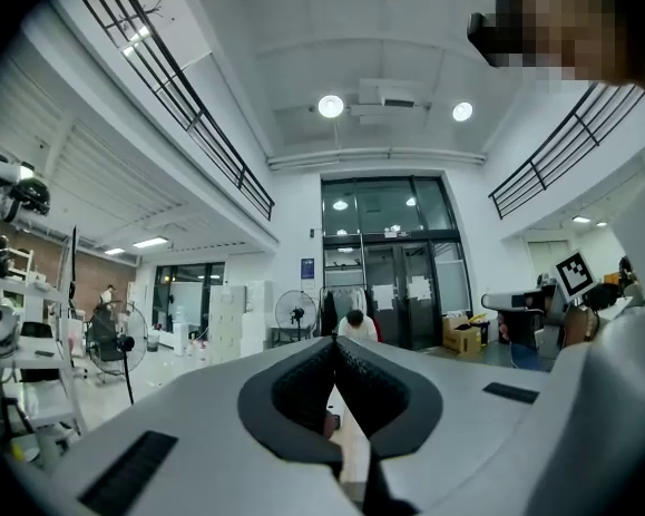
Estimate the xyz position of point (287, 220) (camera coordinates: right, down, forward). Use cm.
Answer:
(-89.0, -97.0, 422.2)

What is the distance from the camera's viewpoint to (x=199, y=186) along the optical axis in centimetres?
170.0

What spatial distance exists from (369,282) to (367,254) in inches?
27.64

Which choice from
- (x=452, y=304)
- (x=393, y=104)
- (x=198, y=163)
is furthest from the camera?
(x=452, y=304)

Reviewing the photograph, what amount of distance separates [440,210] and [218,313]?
21.380ft

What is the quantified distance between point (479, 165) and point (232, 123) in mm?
7409

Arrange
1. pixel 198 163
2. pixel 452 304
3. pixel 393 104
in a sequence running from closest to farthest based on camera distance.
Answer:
pixel 198 163 < pixel 393 104 < pixel 452 304

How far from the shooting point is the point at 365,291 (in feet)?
10.879

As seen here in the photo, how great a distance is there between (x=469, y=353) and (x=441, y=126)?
609.2cm

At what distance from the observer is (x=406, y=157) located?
4.221 metres

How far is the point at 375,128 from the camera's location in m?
4.047

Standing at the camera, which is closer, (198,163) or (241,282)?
(198,163)

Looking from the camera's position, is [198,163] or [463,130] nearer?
[198,163]

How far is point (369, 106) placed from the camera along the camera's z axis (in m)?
3.144

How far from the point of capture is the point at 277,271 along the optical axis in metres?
3.918

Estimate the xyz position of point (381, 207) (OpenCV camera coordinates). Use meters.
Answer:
(1.657, -1.420, 4.459)

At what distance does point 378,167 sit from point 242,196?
150.00 inches

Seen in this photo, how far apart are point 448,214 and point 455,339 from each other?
349.3cm

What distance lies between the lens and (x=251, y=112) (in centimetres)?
290.4

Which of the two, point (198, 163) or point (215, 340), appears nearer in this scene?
point (198, 163)

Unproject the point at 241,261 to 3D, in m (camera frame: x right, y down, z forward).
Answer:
(-2.083, 0.089, 4.106)

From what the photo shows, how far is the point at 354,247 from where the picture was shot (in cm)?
422.7

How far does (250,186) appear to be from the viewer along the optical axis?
10.691 feet
